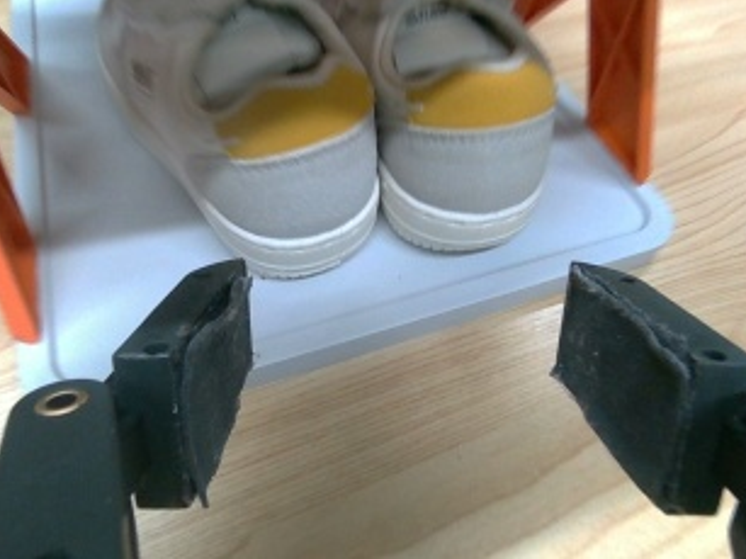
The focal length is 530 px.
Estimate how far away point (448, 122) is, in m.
0.151
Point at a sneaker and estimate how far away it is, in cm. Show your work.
Position in the image: (453, 59)
Edge pixels: (378, 121), (551, 71)
Span in the image = sqrt((551 - 378)^2 + (121 - 71)^2) = 180 px
Real span ≈ 5.3 cm
Distance from the camera = focal length * real span / span in the image = 530 * 5.3 / 180 = 15.6 cm
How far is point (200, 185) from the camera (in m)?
0.166
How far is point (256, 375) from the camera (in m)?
0.167
